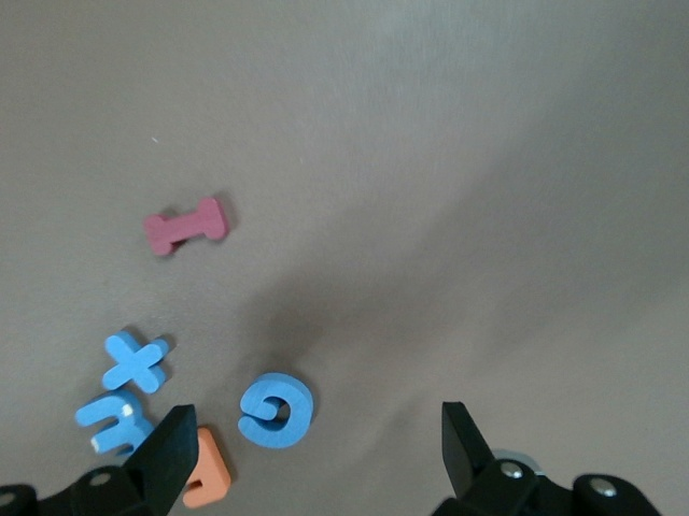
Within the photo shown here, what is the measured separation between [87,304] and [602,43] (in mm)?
243

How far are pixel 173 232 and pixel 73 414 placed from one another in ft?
0.325

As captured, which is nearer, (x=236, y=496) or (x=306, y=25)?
(x=306, y=25)

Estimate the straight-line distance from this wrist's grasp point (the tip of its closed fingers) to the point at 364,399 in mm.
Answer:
29

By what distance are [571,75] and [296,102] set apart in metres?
0.113

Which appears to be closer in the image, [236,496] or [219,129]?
[219,129]

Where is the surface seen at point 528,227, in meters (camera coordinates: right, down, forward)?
(0.077, -0.014, 0.177)

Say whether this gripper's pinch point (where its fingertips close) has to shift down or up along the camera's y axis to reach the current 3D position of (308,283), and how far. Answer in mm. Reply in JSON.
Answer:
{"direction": "up", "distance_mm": 50}

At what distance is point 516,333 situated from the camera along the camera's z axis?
0.599 ft

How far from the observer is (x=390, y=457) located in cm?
19.0

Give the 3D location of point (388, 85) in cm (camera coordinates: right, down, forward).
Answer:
(1.7, -7.1, 17.0)

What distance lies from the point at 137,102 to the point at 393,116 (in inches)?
4.16

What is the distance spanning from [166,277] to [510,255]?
149 millimetres

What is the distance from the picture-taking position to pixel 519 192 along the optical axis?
0.175 meters

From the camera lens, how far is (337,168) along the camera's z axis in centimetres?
17.4

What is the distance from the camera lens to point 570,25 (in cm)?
16.7

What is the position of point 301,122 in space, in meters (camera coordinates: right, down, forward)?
(-0.019, -0.057, 0.171)

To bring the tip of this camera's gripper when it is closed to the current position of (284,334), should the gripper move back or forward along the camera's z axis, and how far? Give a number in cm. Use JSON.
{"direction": "forward", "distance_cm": 1.9}

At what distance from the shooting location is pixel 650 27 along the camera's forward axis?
0.548ft

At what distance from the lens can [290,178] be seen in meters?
0.174

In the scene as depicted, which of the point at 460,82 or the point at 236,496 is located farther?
the point at 236,496

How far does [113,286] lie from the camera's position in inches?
7.08

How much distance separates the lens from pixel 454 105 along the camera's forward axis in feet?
0.560

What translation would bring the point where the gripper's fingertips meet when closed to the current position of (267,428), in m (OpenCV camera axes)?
(-0.024, 0.014, 0.017)

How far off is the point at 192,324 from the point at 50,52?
12.5 centimetres
